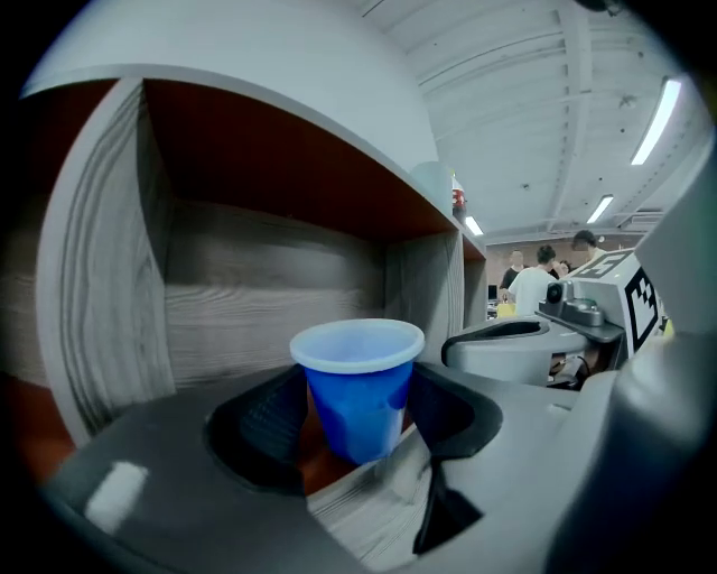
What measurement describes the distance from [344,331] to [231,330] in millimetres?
128

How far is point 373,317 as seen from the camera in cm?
28.2

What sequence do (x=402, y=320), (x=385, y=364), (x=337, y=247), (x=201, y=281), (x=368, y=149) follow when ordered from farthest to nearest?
(x=402, y=320) → (x=337, y=247) → (x=201, y=281) → (x=368, y=149) → (x=385, y=364)

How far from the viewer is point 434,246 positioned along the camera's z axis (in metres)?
0.230

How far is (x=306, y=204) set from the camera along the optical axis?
0.156 metres

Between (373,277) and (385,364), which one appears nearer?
(385,364)

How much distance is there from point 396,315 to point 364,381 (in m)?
0.224

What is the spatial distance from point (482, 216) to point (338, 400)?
177.19 inches

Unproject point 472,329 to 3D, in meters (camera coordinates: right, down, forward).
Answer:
(0.109, 0.043, 0.140)

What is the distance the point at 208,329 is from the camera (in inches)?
5.16

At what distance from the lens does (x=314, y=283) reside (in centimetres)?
21.1

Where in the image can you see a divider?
(106, 247)

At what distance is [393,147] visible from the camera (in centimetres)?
34.3

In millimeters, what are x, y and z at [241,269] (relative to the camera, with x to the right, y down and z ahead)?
(-120, -15, 154)

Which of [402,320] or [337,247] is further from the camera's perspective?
[402,320]

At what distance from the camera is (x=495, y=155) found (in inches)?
60.01

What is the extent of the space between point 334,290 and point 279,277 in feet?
0.253

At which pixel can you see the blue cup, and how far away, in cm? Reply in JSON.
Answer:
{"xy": [359, 382], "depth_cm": 6.4}

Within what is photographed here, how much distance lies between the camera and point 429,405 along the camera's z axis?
0.208 ft
